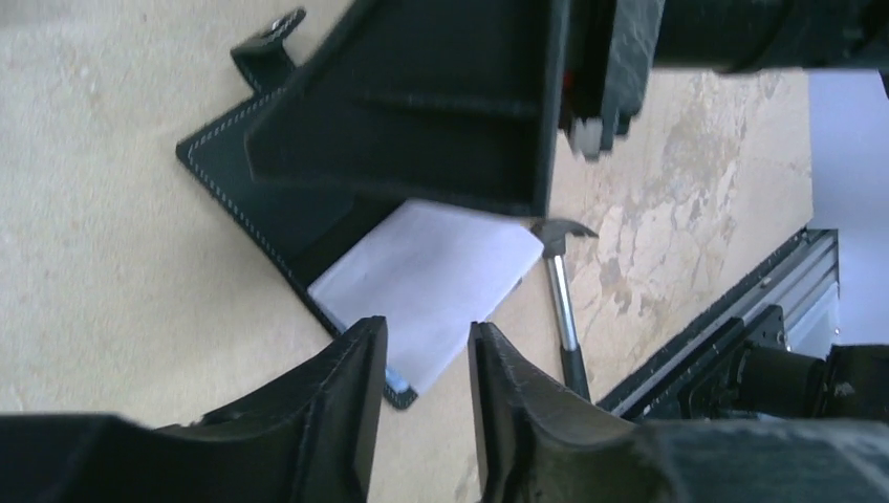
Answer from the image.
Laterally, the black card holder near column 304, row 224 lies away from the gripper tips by 0.055 m to the left.
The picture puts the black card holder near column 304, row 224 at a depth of 0.194 m.
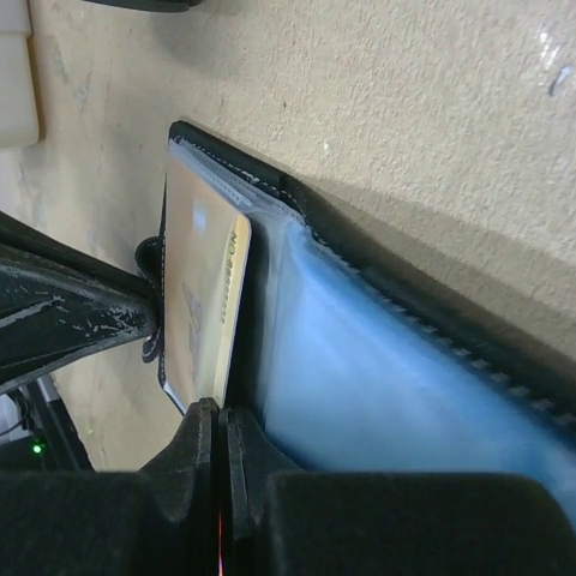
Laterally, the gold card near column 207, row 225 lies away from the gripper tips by 0.004 m to the left.
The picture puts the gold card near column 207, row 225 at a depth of 0.137 m.
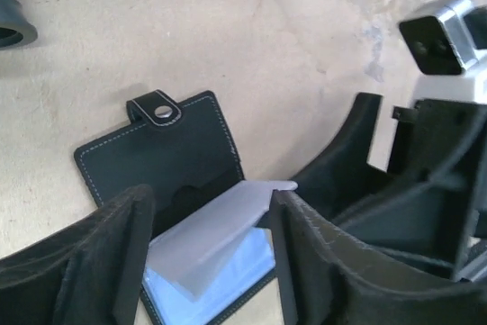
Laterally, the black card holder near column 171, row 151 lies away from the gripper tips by 0.032 m to the left.
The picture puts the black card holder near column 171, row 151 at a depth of 0.257 m.
